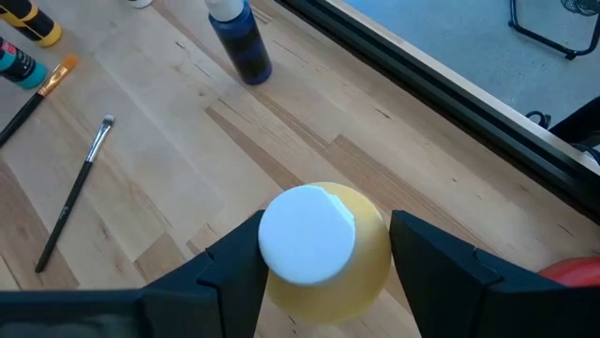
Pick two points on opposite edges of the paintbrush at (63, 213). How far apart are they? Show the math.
Physical size ≈ 15.7 cm
Edges: (37, 271), (110, 116)
Apparent size = √((110 − 37)² + (271 − 116)²) = 171 px
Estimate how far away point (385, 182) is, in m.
0.26
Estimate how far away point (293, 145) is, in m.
0.28
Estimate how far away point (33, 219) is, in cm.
28.6
